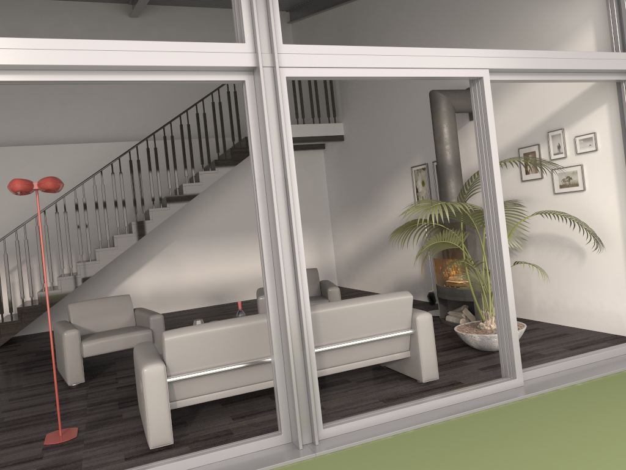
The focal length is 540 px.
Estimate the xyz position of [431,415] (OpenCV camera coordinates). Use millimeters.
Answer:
(734, 1251, 3362)

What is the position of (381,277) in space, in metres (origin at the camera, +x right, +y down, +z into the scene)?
(1.13, 1.04, 8.88)

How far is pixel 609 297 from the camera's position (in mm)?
4896

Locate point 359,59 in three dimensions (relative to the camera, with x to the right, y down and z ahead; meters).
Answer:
(0.29, -0.96, 3.38)

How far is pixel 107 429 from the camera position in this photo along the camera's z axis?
3792 mm

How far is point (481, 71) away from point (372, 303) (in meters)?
1.79

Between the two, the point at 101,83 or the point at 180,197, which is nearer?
the point at 101,83

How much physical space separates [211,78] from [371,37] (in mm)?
5888

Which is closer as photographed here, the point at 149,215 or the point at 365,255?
the point at 149,215

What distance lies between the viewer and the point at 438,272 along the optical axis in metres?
6.41

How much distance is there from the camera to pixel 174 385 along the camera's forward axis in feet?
11.3

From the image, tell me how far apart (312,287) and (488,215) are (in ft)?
10.8

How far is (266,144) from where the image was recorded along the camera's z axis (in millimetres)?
3115

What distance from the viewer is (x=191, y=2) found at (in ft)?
34.1

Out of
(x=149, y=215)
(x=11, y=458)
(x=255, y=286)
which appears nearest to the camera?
(x=11, y=458)

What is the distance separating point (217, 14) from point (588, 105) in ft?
26.7

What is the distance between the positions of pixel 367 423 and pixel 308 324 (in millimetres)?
723

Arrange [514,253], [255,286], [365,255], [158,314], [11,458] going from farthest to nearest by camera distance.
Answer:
[255,286] → [365,255] → [514,253] → [158,314] → [11,458]

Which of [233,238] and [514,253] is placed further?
[233,238]

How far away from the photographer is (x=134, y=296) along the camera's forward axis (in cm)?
920

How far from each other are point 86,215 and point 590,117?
6761 millimetres

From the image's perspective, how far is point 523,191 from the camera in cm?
576

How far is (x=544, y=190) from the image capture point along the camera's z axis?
5.49 meters
